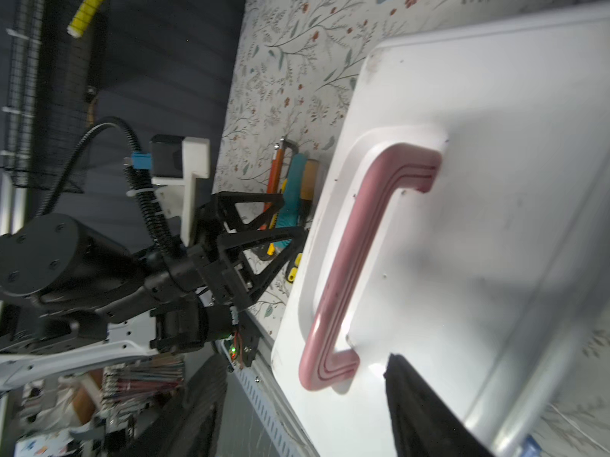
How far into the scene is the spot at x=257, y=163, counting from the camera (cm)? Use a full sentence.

The estimated depth of the spot at x=257, y=163 from the camera is 52.9 centimeters.

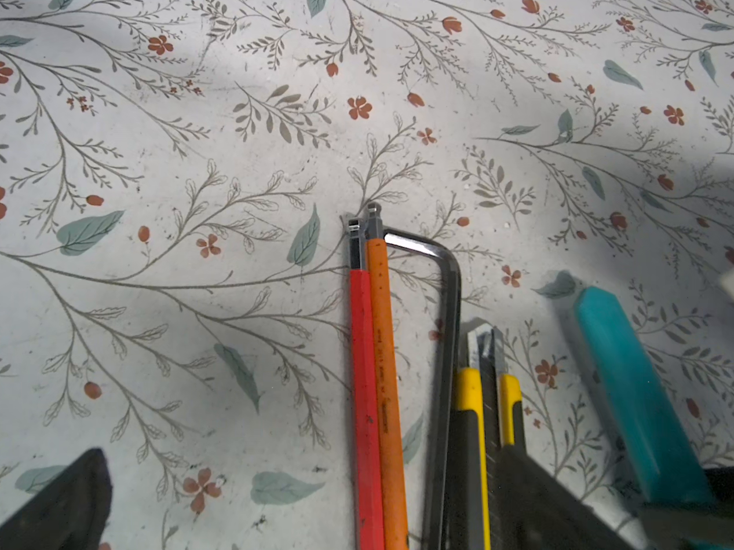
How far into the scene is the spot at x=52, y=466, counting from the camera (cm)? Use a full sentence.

The estimated depth of the spot at x=52, y=466 from the camera is 14.8 centimeters.

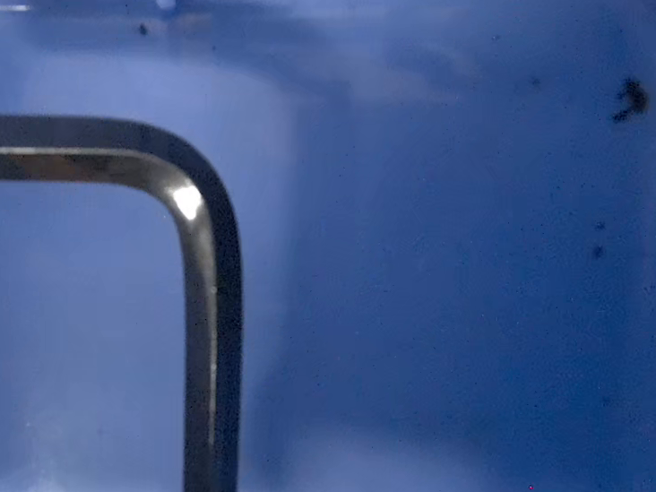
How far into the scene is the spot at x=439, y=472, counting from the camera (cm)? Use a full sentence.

The estimated depth of the spot at x=439, y=472 from the camera is 12.7 centimeters.

